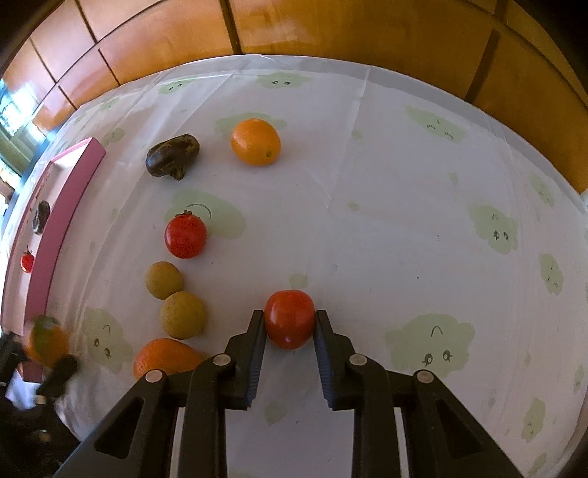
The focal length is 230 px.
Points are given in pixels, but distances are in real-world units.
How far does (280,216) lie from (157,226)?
94 millimetres

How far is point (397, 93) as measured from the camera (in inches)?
7.28

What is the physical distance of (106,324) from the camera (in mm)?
125

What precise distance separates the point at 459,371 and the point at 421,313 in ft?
0.17

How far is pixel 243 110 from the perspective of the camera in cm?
18.6

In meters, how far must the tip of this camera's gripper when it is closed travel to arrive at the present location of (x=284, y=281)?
0.02

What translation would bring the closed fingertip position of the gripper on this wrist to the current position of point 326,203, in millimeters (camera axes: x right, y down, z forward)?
(23, -72, 15)

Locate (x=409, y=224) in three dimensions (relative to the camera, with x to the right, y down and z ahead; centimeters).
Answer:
(8.1, -2.2, 13.6)

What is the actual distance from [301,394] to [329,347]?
1.74 inches

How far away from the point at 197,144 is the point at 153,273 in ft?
0.35

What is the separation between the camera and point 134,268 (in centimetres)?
13.9

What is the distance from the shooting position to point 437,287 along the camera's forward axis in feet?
0.40

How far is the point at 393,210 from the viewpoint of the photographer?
14.0 cm

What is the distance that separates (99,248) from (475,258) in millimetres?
303

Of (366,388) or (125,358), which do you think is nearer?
(366,388)

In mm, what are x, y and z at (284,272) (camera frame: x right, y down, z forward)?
(-3, 9, 132)

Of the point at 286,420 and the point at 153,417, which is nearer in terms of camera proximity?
the point at 153,417

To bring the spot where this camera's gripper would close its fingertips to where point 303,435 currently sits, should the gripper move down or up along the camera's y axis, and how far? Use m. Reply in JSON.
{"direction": "down", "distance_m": 0.064}

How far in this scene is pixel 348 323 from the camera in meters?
0.12

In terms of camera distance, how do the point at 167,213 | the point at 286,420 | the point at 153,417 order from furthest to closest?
the point at 167,213 > the point at 286,420 > the point at 153,417

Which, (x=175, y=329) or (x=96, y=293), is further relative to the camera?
(x=96, y=293)

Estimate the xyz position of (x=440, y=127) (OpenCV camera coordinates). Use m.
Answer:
(0.156, -0.134, 0.166)

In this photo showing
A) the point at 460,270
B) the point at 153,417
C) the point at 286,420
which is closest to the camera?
the point at 153,417

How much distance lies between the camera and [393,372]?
73 millimetres

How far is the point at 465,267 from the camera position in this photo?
123 millimetres

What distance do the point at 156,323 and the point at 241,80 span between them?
273 millimetres

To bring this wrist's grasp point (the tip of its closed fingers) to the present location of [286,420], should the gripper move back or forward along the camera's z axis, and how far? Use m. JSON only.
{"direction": "back", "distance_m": 0.027}
